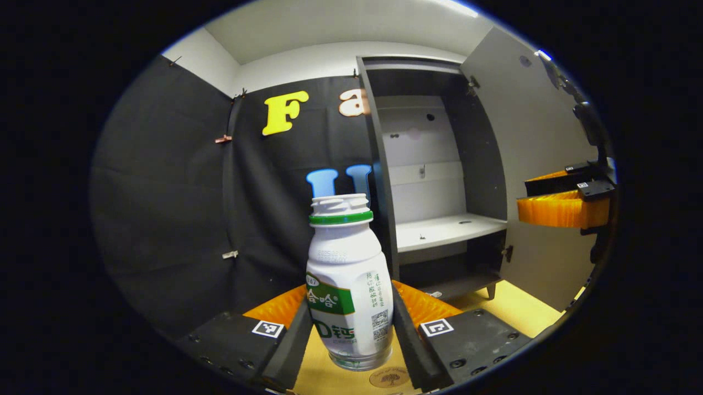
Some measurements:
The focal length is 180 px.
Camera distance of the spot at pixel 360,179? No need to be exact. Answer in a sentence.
The range from the camera to the spot at pixel 360,179 is 88 centimeters.

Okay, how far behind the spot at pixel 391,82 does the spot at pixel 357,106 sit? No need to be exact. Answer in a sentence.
The spot at pixel 357,106 is farther from the camera than the spot at pixel 391,82 by 40 centimeters.

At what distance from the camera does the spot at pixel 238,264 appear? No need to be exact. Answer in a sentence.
The depth of the spot at pixel 238,264 is 84 centimeters.

